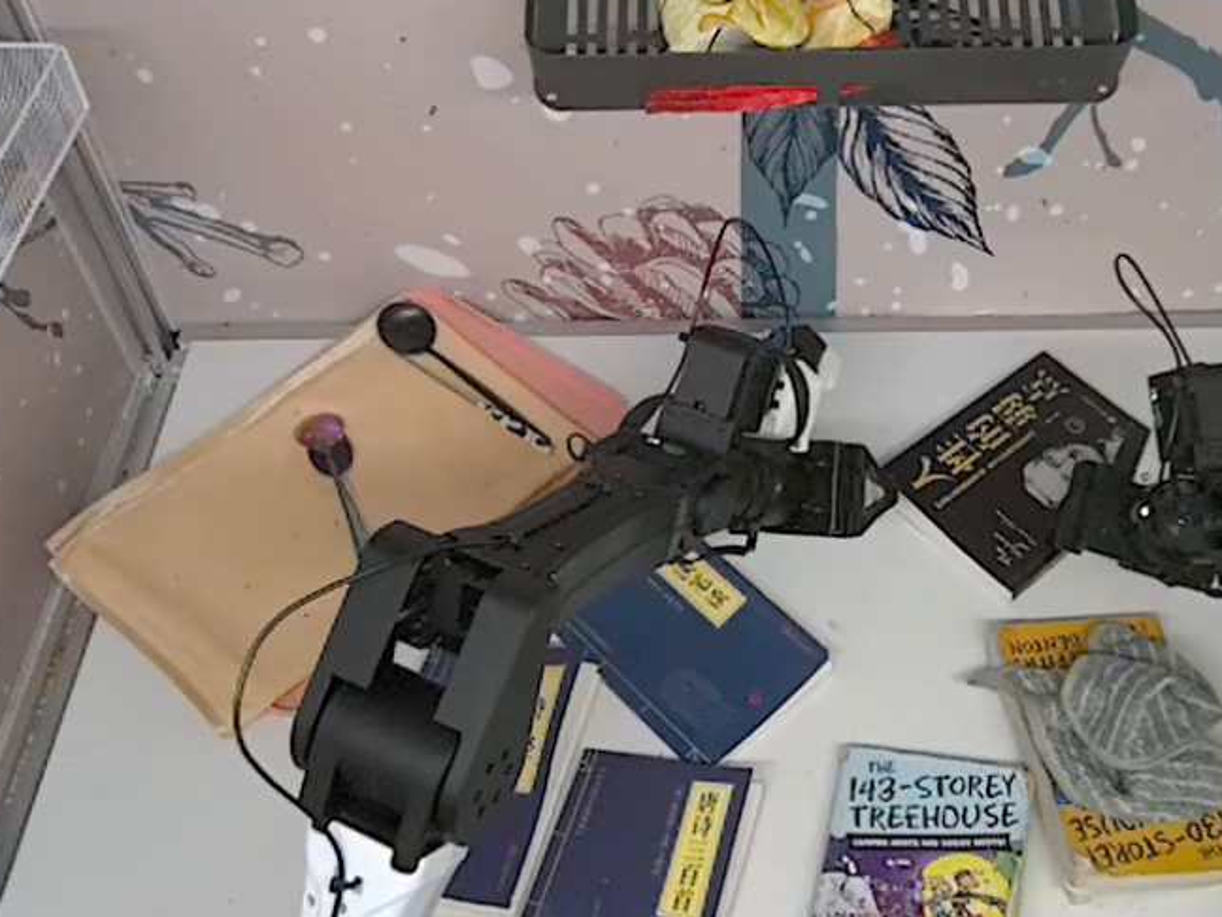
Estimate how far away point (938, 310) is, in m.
1.269
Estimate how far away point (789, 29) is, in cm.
88.4
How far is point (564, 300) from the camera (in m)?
1.268
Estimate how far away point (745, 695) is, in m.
0.985
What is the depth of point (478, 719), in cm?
60.7
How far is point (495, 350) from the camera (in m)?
1.218
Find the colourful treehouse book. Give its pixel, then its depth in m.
(917, 859), 0.890 m
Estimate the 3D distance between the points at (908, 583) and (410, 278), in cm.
53.4
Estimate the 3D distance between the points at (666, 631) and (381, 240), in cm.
46.2
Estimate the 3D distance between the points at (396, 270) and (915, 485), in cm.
50.9
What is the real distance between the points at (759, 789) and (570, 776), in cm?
13.2
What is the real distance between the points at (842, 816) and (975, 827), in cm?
8.9
